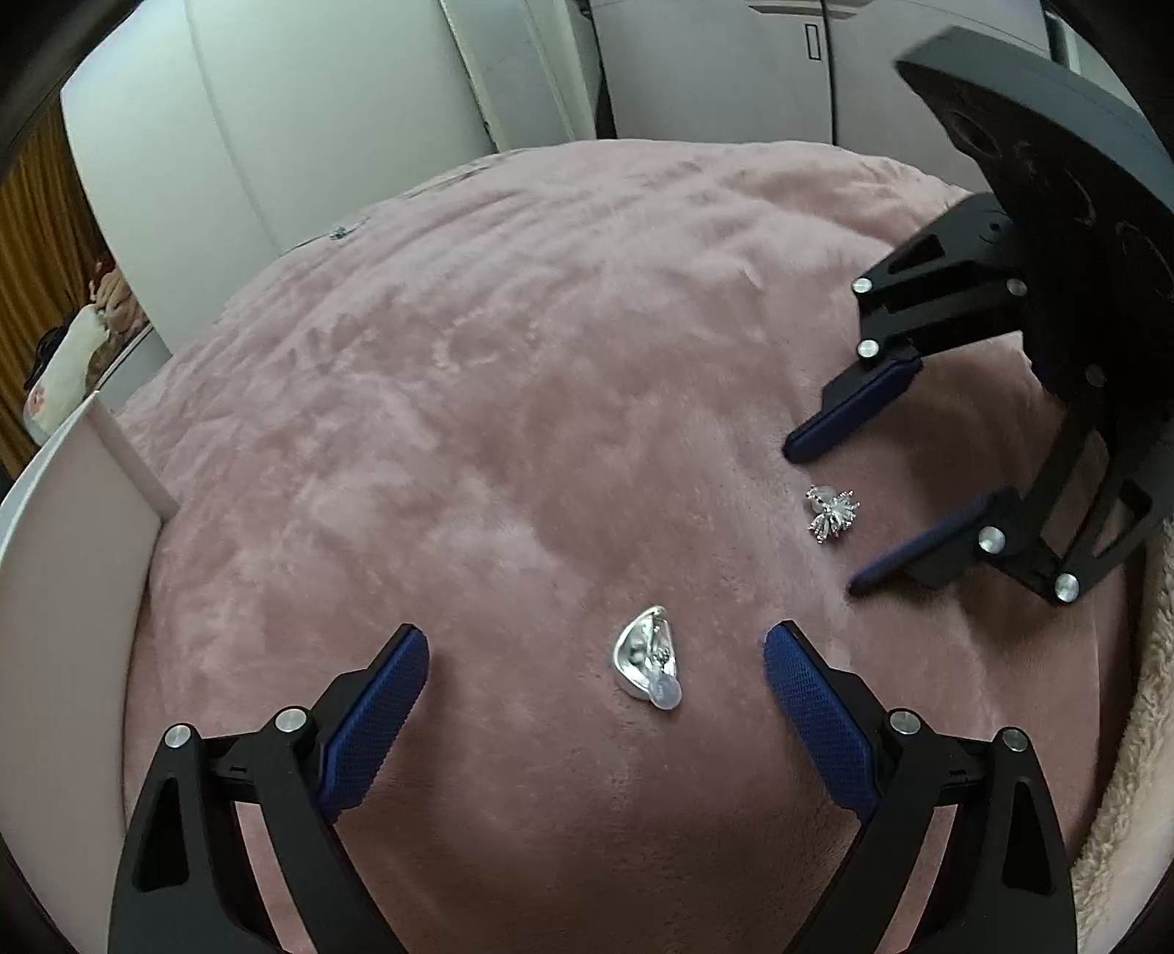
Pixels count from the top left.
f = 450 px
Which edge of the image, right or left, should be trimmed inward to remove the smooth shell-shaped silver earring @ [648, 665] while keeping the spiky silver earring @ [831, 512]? Left
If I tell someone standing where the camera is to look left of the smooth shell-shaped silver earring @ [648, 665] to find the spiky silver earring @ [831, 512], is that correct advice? No
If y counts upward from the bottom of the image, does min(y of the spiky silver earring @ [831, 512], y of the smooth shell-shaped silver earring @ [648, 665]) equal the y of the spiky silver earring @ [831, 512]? No
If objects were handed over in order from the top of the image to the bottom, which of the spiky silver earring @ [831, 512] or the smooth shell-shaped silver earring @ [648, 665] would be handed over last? The smooth shell-shaped silver earring
